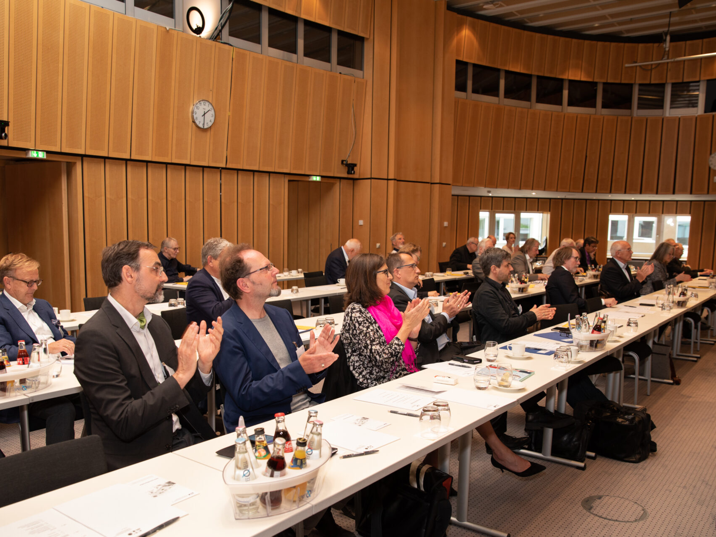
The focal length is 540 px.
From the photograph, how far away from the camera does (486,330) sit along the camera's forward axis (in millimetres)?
4961

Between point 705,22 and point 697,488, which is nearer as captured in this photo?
point 697,488

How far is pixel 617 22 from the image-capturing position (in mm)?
14149

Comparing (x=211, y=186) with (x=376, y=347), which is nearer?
(x=376, y=347)

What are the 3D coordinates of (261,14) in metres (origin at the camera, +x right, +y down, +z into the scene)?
(-1.77, -4.64, 9.84)

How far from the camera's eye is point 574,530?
3.10 meters

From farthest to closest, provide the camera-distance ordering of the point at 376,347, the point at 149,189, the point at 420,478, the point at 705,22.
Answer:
1. the point at 705,22
2. the point at 149,189
3. the point at 376,347
4. the point at 420,478

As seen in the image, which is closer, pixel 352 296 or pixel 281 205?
pixel 352 296

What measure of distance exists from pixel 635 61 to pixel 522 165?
4575 mm

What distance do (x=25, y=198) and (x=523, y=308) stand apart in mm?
8224

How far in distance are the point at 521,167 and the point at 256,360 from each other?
13.7 metres

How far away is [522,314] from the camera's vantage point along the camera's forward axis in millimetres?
5099

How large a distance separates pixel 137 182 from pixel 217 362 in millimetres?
6657

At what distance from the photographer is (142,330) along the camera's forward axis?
103 inches

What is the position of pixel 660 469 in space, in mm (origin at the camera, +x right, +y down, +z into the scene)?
(2219, 1475, 3959)

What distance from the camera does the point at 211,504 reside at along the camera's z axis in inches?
67.1

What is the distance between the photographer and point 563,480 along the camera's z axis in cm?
377

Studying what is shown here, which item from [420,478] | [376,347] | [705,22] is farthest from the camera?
[705,22]

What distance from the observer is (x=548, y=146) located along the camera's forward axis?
15308mm

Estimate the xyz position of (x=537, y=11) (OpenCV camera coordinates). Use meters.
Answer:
(4.46, -6.37, 13.35)

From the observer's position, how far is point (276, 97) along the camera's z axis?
1011cm

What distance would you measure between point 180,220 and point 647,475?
7.67 m

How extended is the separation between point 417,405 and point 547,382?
0.94 m
